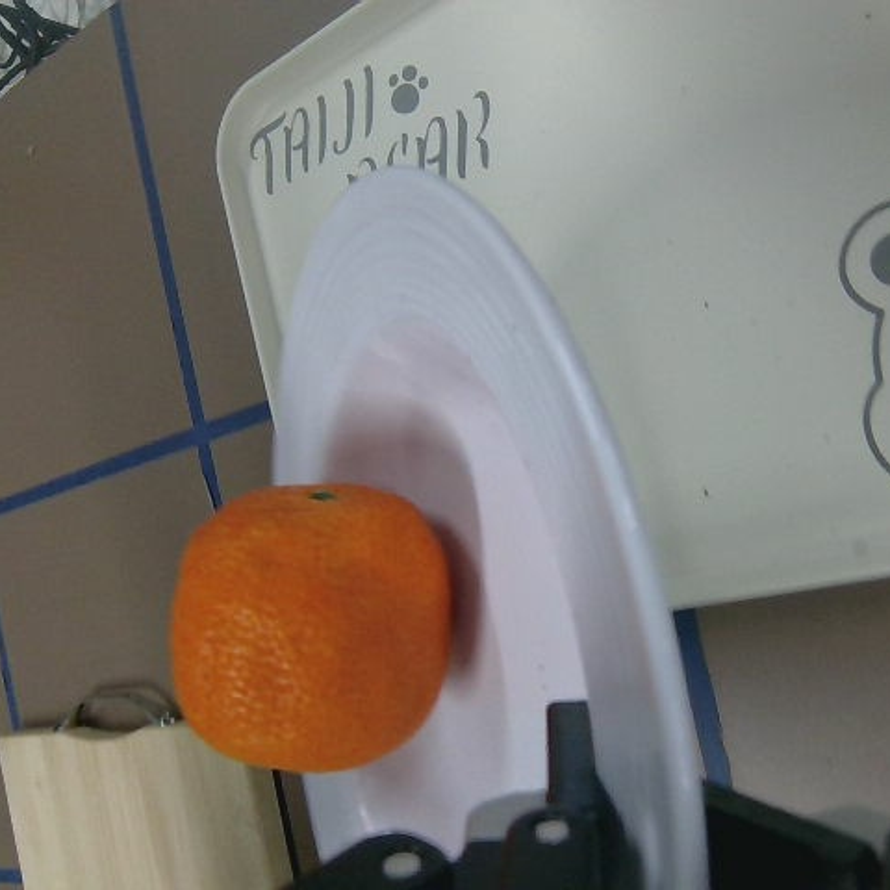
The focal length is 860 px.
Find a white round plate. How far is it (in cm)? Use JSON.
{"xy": [438, 388], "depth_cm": 19.7}
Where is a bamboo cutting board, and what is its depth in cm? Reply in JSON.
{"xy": [141, 811], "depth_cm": 47.2}
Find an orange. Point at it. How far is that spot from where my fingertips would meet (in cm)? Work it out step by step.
Where the fingertips would meet: pixel (599, 761), depth ≈ 16.0 cm
Orange: pixel (314, 594), depth ≈ 19.2 cm
Ahead = object depth - fingertip depth = 19.2 - 16.0 = 3.2 cm
Right of the fingertips ≈ -6.2 cm
Down from the fingertips ≈ -2.5 cm
Distance = sqrt(ahead^2 + right^2 + down^2) = sqrt(3.2^2 + (-6.2)^2 + (-2.5)^2) = 7.4 cm
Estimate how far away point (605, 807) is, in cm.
12.2
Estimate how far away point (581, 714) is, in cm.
13.8
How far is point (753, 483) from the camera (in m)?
0.296
